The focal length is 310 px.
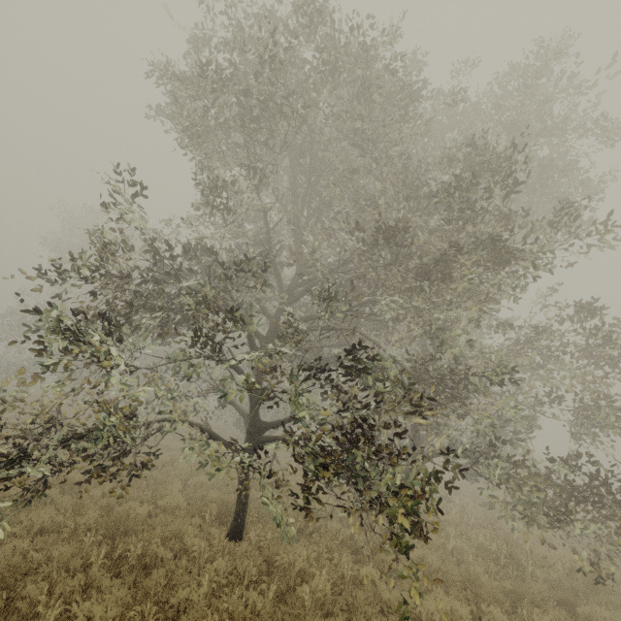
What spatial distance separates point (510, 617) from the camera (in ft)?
20.8

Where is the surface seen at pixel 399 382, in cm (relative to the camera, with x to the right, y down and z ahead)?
(157, 128, 548)

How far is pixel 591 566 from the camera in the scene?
22.5 ft

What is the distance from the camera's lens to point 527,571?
8.21 meters

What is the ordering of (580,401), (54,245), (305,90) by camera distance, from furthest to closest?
(54,245)
(580,401)
(305,90)

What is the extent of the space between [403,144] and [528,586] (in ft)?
37.9

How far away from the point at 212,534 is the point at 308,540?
2412 mm

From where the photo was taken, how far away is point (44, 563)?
5.70 meters

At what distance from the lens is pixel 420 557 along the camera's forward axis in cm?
768

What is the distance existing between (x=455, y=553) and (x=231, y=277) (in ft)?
31.9

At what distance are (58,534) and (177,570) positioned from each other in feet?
10.5

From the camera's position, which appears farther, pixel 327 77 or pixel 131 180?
pixel 327 77

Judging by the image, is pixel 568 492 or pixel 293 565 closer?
pixel 293 565

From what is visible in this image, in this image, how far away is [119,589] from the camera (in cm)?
513

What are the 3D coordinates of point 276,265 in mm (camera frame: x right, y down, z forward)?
(-1035, -1355, 9328)

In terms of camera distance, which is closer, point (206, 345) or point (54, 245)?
point (206, 345)

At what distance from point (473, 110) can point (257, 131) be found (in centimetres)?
831

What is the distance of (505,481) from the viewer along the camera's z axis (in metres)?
7.55

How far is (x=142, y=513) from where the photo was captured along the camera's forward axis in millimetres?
7648

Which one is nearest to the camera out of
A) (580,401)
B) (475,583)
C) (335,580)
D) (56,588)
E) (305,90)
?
(56,588)

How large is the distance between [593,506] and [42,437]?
466 inches

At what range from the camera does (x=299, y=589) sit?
560 cm

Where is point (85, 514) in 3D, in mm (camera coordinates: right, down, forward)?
(-4900, 4456, 6773)
